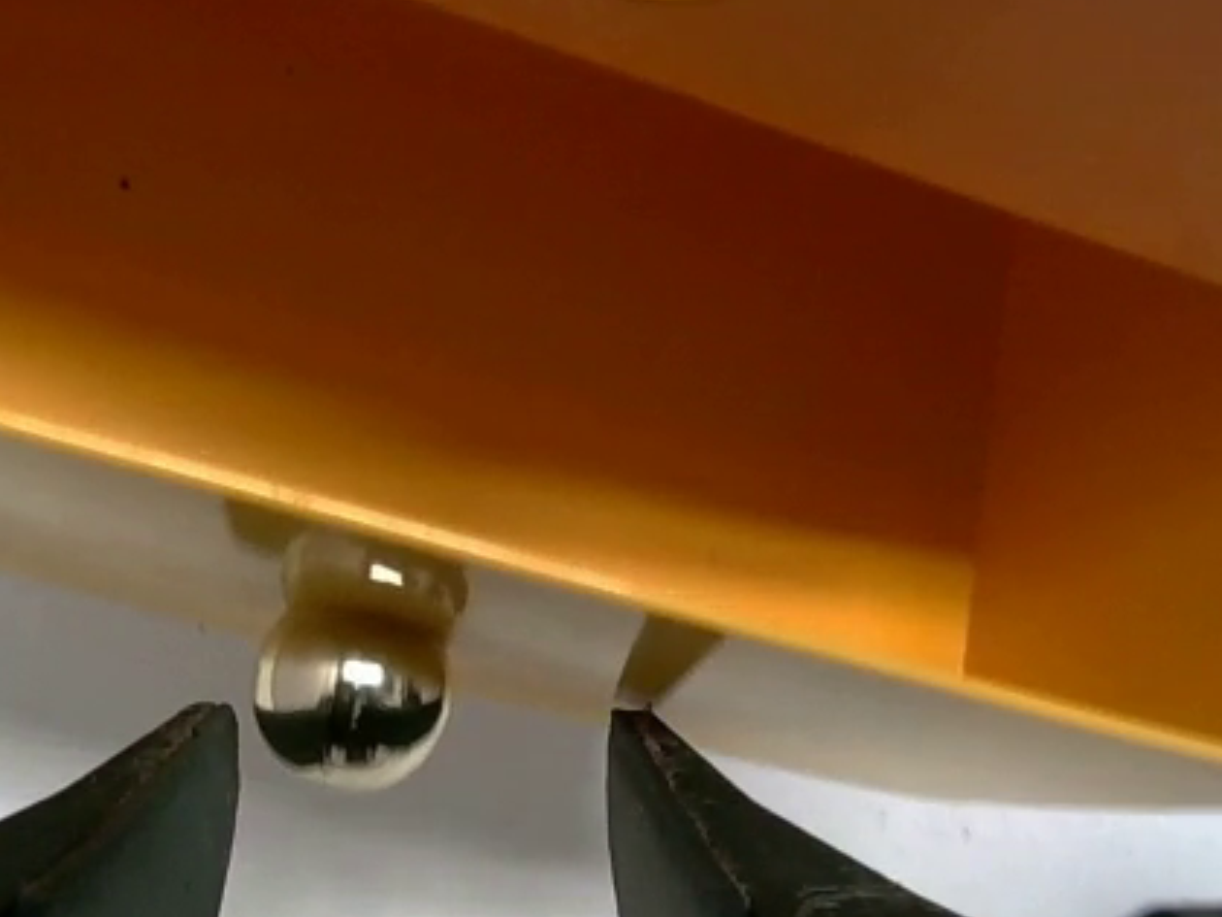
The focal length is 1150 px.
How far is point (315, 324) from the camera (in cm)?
18.3
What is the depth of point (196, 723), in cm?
13.3
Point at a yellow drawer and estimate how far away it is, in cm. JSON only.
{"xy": [423, 278], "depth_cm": 18.7}
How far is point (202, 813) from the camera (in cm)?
12.9
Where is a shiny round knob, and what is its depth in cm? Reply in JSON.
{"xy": [350, 700], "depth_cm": 12.7}
